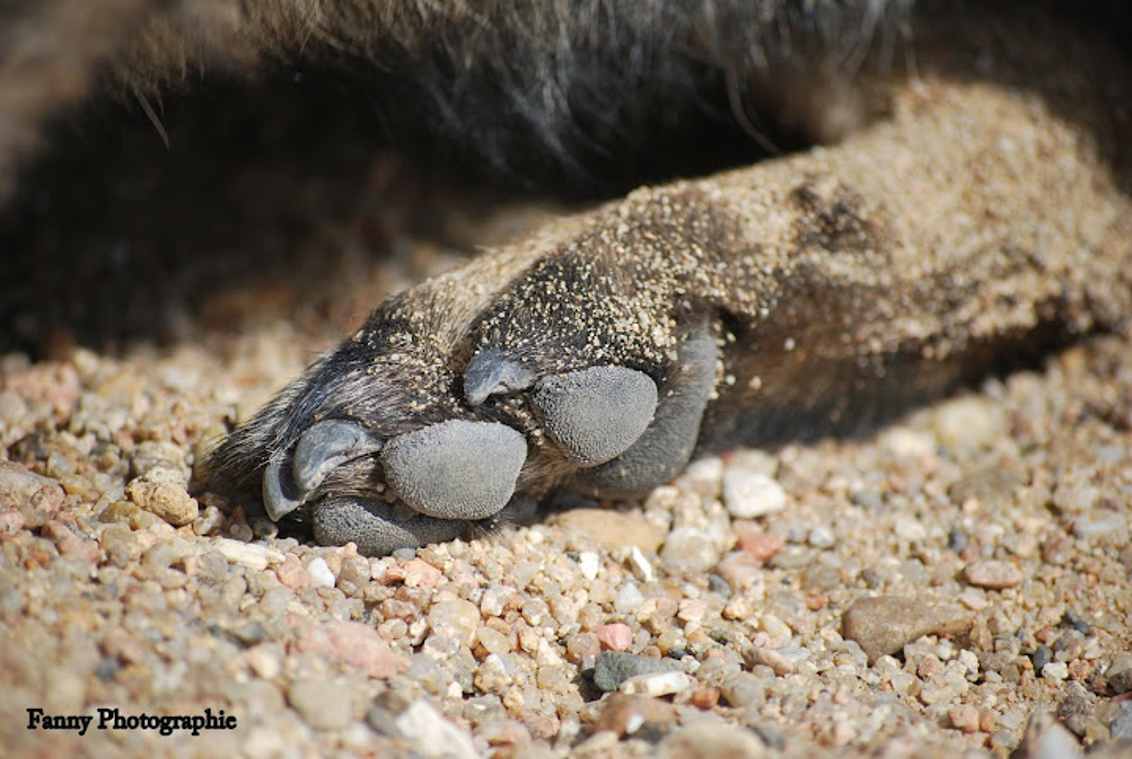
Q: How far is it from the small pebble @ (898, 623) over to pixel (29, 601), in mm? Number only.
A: 128
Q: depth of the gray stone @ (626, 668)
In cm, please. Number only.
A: 20.3
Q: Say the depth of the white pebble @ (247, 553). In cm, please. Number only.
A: 20.3
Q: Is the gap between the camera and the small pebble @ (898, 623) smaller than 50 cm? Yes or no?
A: Yes
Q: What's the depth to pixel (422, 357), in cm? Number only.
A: 21.5
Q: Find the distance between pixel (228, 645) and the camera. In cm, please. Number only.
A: 18.5
